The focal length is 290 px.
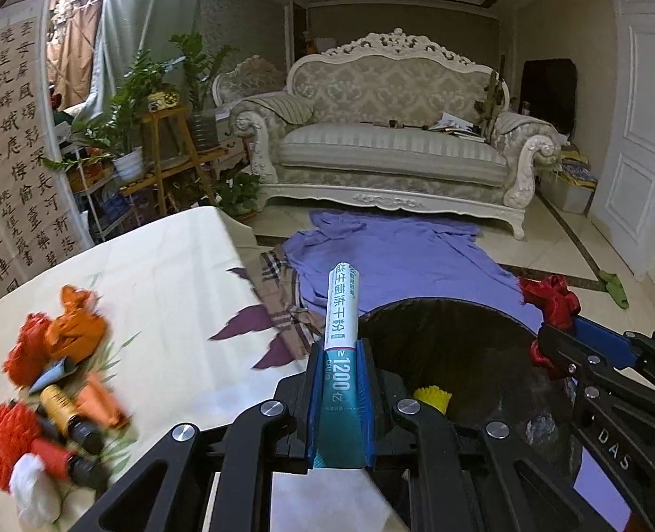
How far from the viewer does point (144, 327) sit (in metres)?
0.203

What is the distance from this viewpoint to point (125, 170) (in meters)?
1.005

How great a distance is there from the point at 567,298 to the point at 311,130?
1594 millimetres

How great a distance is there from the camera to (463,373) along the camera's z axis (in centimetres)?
32.7

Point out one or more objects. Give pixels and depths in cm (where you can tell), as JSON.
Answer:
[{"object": "ornate cream sofa", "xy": [392, 152], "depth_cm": 136.4}, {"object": "purple sheet", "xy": [397, 256], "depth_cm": 130.3}, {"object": "plaid cloth", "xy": [284, 303], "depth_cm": 110.2}, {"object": "calligraphy panel", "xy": [0, 162]}, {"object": "floral tablecloth", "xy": [156, 284], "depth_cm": 24.7}, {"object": "black-lined trash bin", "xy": [454, 341], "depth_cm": 32.4}]

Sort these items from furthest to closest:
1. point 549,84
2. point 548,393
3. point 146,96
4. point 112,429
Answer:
point 549,84 > point 146,96 > point 548,393 > point 112,429

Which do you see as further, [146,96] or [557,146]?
[557,146]

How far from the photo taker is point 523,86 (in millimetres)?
2597

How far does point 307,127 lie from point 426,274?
41.84 inches

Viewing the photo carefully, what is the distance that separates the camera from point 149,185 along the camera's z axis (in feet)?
3.627

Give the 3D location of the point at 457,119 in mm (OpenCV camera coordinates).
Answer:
(837, -977, 1591)

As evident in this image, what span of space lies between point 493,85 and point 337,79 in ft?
3.569

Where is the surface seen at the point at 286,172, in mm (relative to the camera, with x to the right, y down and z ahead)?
(-239, -540, 1606)

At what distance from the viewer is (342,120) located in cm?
187.7

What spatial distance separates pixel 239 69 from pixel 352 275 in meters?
3.598

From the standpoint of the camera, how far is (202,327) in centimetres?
20.2

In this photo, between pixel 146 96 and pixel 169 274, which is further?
pixel 146 96

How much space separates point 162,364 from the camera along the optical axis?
17.4 cm
